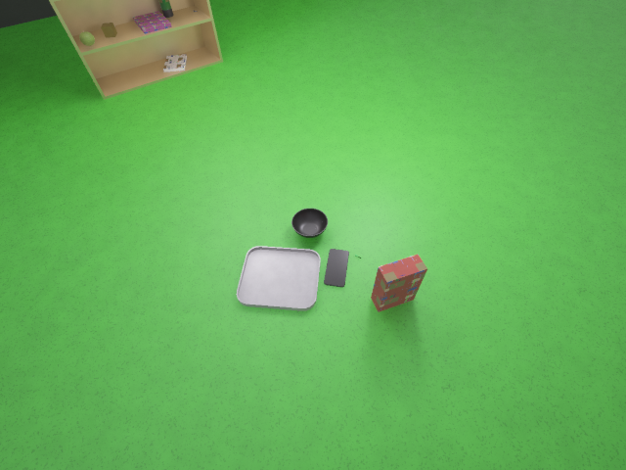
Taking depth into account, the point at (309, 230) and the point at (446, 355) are 0.67 metres apart.
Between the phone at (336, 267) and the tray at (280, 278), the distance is 0.21 metres.
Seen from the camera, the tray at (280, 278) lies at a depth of 1.25 metres.
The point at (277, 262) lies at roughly 1.29 metres from the camera.
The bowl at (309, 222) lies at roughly 1.40 metres from the camera.
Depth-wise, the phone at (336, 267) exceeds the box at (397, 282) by 0.24 metres.
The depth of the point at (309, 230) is 1.38 metres.
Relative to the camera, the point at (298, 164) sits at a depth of 1.64 metres.
